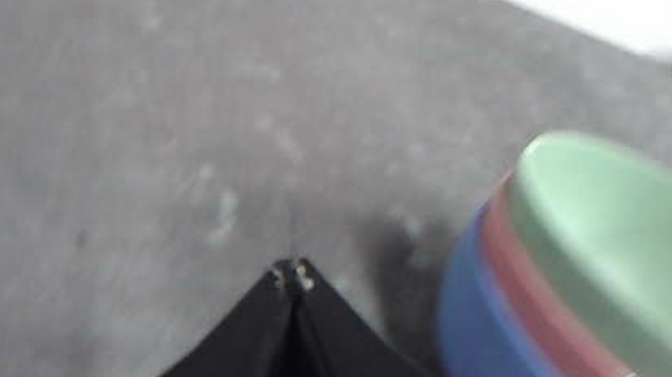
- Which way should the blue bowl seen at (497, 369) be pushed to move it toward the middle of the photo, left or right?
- left
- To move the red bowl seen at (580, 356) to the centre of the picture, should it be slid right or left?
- left
